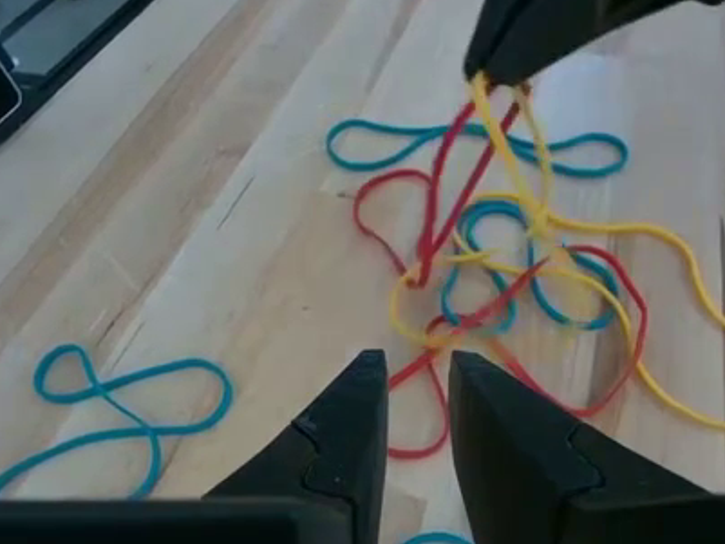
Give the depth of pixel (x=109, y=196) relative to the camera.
~0.290 metres

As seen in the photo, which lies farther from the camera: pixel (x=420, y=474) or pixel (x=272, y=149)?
pixel (x=272, y=149)

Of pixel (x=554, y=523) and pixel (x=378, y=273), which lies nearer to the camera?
pixel (x=554, y=523)

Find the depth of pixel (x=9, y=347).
~0.237 metres

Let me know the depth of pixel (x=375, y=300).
~0.235 metres

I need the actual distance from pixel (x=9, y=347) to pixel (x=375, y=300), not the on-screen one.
~0.148 metres

